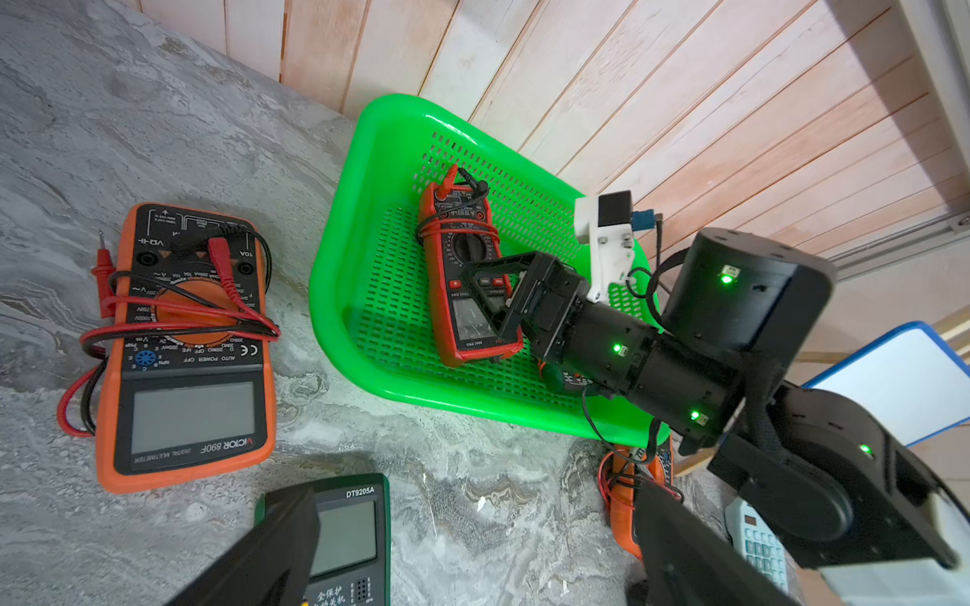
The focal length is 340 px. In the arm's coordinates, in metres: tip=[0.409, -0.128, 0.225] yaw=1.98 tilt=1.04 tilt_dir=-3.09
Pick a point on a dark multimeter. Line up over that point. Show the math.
Dark multimeter: pixel (351, 556)
Spot straight below the gripper: (339, 499)
Error right in the picture ≈ 0.014 m
Error up in the picture ≈ -0.032 m
Picture right, in the arm's axes = (cos(yaw), sin(yaw)) = (cos(1.98), sin(1.98)) = (-0.398, 0.917)
Picture up, in the arm's axes = (-sin(yaw), cos(yaw)) = (-0.917, -0.398)
Move = error right × picture right + error up × picture up = 0.014 × (-0.398, 0.917) + (-0.032) × (-0.917, -0.398) = (0.024, 0.026) m
Goal = tip + move = (0.409, -0.128) + (0.024, 0.026) = (0.433, -0.102) m
Distance to move = √(0.024² + 0.026²) = 0.035 m
Lined up before the move (within 0.02 m)? 0.035 ≥ 0.02, so no
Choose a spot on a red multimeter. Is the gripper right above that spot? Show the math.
Red multimeter: pixel (459, 234)
Spot straight below the gripper: (339, 499)
Error right in the picture ≈ 0.065 m
Error up in the picture ≈ 0.213 m
Picture right, in the arm's axes = (cos(yaw), sin(yaw)) = (cos(1.98), sin(1.98)) = (-0.398, 0.917)
Picture up, in the arm's axes = (-sin(yaw), cos(yaw)) = (-0.917, -0.398)
Move = error right × picture right + error up × picture up = 0.065 × (-0.398, 0.917) + 0.213 × (-0.917, -0.398) = (-0.221, -0.025) m
Goal = tip + move = (0.409, -0.128) + (-0.221, -0.025) = (0.188, -0.153) m
Distance to move = √((-0.221)² + (-0.025)²) = 0.222 m
Lined up (within 0.02 m)? 0.222 ≥ 0.02, so no
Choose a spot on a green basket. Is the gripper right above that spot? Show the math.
Green basket: pixel (369, 281)
Spot straight below the gripper: (339, 499)
Error right in the picture ≈ -0.001 m
Error up in the picture ≈ 0.174 m
Picture right, in the arm's axes = (cos(yaw), sin(yaw)) = (cos(1.98), sin(1.98)) = (-0.398, 0.917)
Picture up, in the arm's axes = (-sin(yaw), cos(yaw)) = (-0.917, -0.398)
Move = error right × picture right + error up × picture up = -0.001 × (-0.398, 0.917) + 0.174 × (-0.917, -0.398) = (-0.159, -0.070) m
Goal = tip + move = (0.409, -0.128) + (-0.159, -0.070) = (0.250, -0.198) m
Distance to move = √((-0.159)² + (-0.070)²) = 0.174 m
Lined up (within 0.02 m)? 0.174 ≥ 0.02, so no
